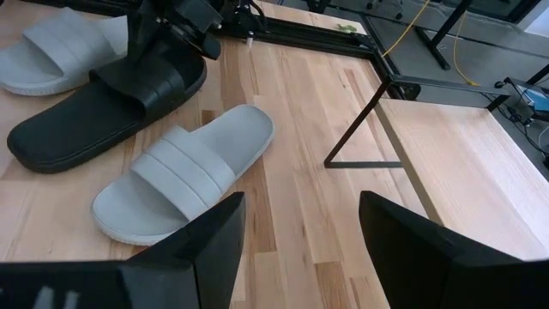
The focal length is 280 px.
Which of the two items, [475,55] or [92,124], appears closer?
[92,124]

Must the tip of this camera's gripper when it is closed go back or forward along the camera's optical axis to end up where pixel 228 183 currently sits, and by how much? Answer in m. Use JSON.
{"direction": "forward", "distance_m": 0.215}

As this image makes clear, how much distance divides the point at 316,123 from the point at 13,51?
45.5cm

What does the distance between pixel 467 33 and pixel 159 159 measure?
4.52 meters

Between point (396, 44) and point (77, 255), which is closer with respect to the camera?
point (77, 255)

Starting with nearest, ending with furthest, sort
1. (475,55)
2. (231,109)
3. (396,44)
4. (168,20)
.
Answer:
(168,20) < (231,109) < (396,44) < (475,55)

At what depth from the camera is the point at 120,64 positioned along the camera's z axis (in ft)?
1.22

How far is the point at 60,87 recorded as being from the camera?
369mm

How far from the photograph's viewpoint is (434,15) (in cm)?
364.4

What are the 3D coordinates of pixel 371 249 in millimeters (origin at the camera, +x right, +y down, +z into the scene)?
(31, 32, 94)

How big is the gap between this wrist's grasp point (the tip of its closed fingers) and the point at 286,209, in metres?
0.27

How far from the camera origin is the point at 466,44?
338.9 cm

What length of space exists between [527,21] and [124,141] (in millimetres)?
5583

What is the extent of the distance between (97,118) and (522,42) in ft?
18.09

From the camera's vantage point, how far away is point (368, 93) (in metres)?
0.60

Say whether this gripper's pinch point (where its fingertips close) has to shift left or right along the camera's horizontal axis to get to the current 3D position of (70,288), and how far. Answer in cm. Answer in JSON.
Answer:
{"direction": "left", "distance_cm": 3.7}

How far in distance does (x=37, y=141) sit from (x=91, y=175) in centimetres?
6.3

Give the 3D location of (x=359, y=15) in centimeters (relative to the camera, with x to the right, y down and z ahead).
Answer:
(87.8, -154.2, 305.8)

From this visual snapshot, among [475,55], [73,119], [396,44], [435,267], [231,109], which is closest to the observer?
[435,267]

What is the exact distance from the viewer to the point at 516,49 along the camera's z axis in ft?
12.42

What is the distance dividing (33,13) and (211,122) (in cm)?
37.0

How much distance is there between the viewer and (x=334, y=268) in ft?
1.14

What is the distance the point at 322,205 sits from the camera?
398mm

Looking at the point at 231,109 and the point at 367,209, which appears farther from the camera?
the point at 231,109

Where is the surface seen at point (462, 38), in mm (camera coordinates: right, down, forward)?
(2297, -1478, 3473)

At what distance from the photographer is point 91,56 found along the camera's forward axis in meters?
0.38

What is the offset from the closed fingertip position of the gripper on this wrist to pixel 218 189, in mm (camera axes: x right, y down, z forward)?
(-80, 19, 205)
